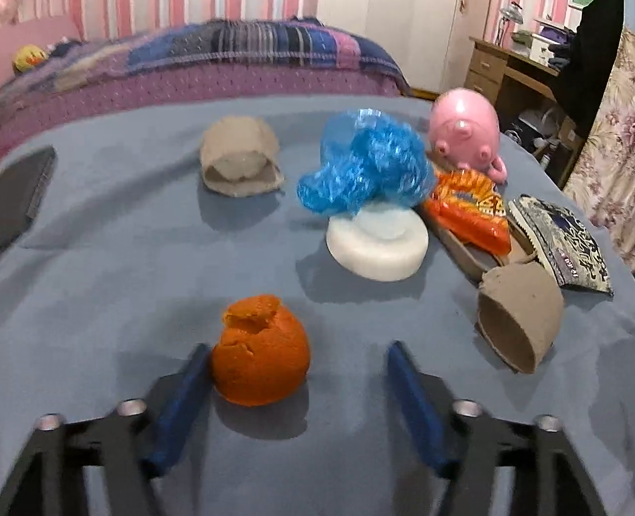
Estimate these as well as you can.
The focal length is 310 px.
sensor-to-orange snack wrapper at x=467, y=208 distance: 0.185 m.
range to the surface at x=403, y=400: 0.095 m.
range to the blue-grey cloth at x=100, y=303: 0.126 m.
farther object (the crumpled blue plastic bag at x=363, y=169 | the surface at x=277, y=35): The surface at x=277, y=35.
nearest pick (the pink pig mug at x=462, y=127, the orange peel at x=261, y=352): The orange peel.
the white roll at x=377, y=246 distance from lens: 0.158 m.
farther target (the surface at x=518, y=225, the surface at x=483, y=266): The surface at x=518, y=225.
